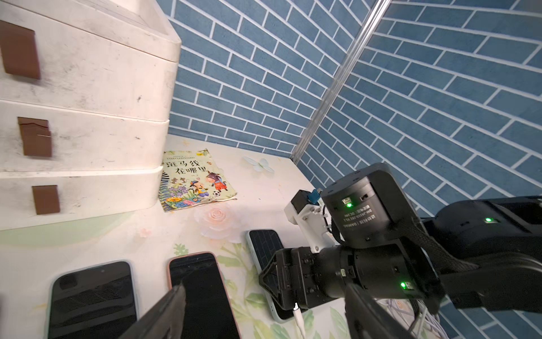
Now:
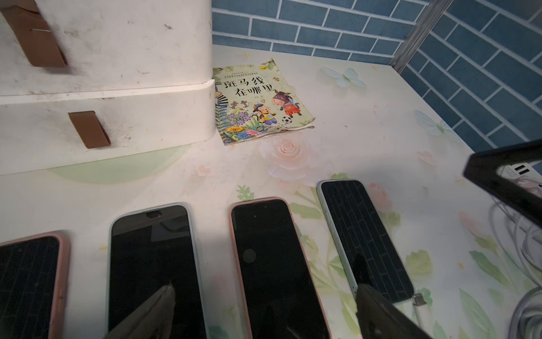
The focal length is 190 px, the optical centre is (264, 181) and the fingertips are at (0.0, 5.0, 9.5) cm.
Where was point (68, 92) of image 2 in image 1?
[39, 171]
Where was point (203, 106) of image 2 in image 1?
[151, 184]
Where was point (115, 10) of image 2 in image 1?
[103, 128]
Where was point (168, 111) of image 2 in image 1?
[122, 186]
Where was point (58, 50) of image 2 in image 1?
[50, 147]
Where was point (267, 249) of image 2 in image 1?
[198, 291]
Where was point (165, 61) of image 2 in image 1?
[129, 155]
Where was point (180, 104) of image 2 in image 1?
[132, 182]
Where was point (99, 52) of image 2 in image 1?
[80, 148]
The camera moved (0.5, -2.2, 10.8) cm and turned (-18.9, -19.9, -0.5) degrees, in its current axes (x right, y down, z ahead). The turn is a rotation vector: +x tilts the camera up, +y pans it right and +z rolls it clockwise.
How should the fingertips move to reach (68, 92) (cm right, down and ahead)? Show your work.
Same point in image 1: (39, 171)
Lens distortion: small
With the camera's turn undone = (39, 171) rotated by (18.9, 19.9, 0.5) degrees = (147, 115)
Parallax in x = 147 - 68 = 79 px
Pixels from centre = 147 - 264 = -117 px
Depth = (focal length × move right - pixels from centre × move ahead) / parallax = (190 × 0.5 - (-117) × 10.8) / 79 = (95 - (-1263.6)) / 79 = 1358.6 / 79 = 17.2 cm
Right of the camera ≈ -17.7 cm
Down from the camera ≈ -7.6 cm
Offset = (right, down, depth) - fingertips = (-17.7, -7.6, 17.2) - (0.0, 5.0, 9.5) = (-17.7, -12.6, 7.7) cm
Between the fingers? no
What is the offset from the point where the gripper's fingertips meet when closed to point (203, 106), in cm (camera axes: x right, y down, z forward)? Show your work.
Same point in image 1: (151, 184)
Lens distortion: small
With the camera's turn undone = (151, 184) rotated by (18.9, 19.9, 0.5) degrees = (225, 122)
Parallax in x = 225 - 203 = 22 px
Pixels from centre = 225 - 264 = -39 px
Depth = (focal length × move right - pixels from centre × move ahead) / parallax = (190 × 0.5 - (-39) × 10.8) / 22 = (95 - (-421.2)) / 22 = 516.2 / 22 = 23.5 cm
Right of the camera ≈ -7.6 cm
Down from the camera ≈ -8.6 cm
Offset = (right, down, depth) - fingertips = (-7.6, -8.6, 23.5) - (0.0, 5.0, 9.5) = (-7.6, -13.6, 14.0) cm
Between the fingers? no
